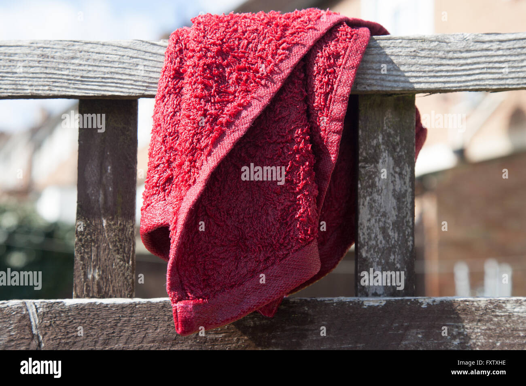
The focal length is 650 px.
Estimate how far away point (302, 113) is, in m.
0.509
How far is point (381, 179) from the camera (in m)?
0.556
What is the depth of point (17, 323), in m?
0.537
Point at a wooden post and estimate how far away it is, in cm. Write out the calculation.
Position in the image: (385, 194)
Edge pixels: (385, 294), (387, 96)
Size in the image = sqrt((387 - 385)^2 + (294 - 96)^2) = 198 px
Real size: about 17.1 cm
Depth = focal length * real size / size in the image = 650 * 17.1 / 198 = 56.1 cm
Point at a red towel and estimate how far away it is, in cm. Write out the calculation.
Position in the image: (253, 160)
Edge pixels: (214, 326), (287, 13)
Size in the image = sqrt((287 - 214)^2 + (326 - 13)^2) = 321 px
Real size: about 25.1 cm
Depth = focal length * real size / size in the image = 650 * 25.1 / 321 = 50.8 cm
